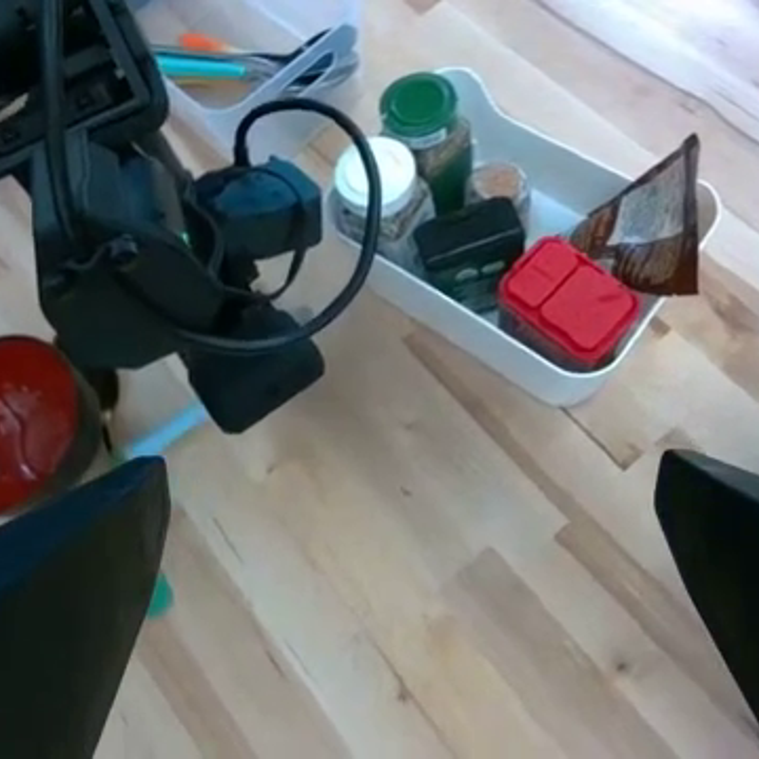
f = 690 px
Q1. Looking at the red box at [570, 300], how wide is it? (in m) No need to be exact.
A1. ~0.07 m

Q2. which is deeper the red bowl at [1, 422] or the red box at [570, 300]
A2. the red bowl

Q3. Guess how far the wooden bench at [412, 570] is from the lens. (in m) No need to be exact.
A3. ~0.40 m

